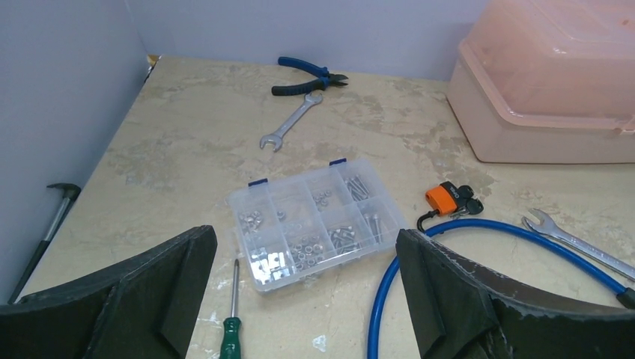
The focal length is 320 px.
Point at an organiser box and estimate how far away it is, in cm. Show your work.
Pixel: (314, 224)
Opposite edges: (238, 244), (388, 193)
Size in pixels = √((388 - 238)² + (244 - 193)²) = 158 px
Actual size ≈ 20.7 cm
Depth = focal length × actual size / size in pixels = 320 × 20.7 / 158 = 41.9 cm
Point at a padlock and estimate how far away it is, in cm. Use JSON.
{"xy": [444, 199], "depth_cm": 46.6}
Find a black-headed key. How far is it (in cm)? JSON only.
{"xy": [470, 204], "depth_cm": 47.1}
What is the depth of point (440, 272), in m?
0.097
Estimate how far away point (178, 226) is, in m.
0.424
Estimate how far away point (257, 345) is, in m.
0.348
